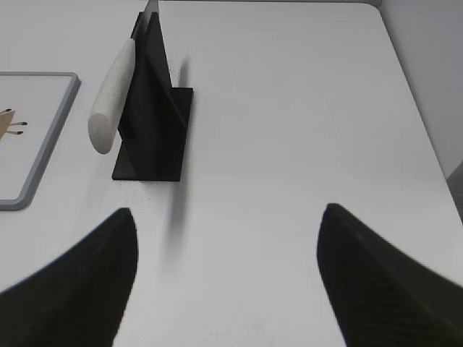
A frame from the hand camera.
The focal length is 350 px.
Query: The handle less wide than 1 cm? Return JSON.
Result: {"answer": false}
Query: How much distance separates the camera from the handle? [cm] No need to be exact. Return JSON.
Result: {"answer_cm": 29}
